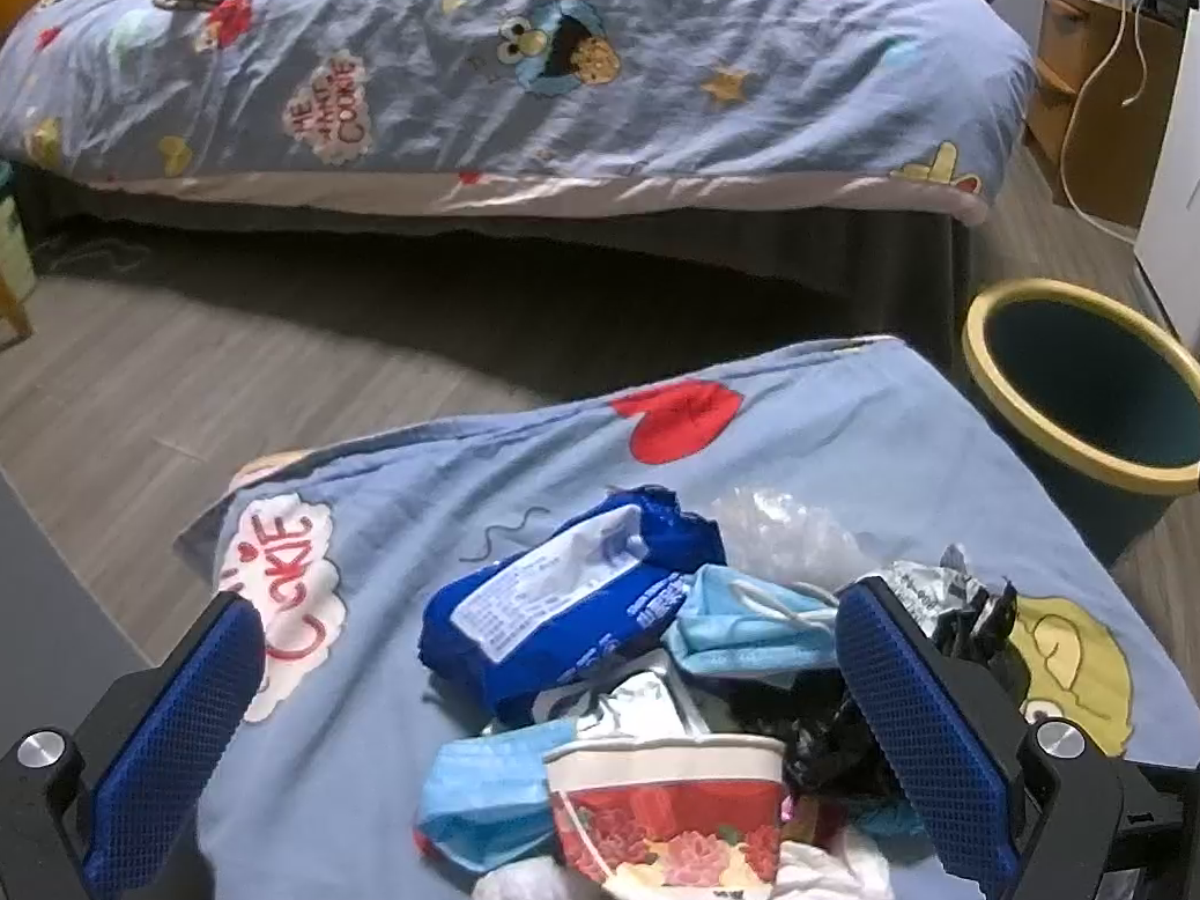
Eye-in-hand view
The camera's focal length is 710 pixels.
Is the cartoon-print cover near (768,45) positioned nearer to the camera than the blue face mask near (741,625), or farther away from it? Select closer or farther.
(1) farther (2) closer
(1) farther

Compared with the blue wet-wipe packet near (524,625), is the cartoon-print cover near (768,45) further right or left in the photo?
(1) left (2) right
(2) right

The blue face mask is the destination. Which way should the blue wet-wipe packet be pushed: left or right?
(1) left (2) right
(2) right

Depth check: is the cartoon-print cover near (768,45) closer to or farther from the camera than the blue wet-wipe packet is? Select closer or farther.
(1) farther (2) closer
(1) farther

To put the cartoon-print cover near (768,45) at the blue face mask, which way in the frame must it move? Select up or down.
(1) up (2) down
(2) down

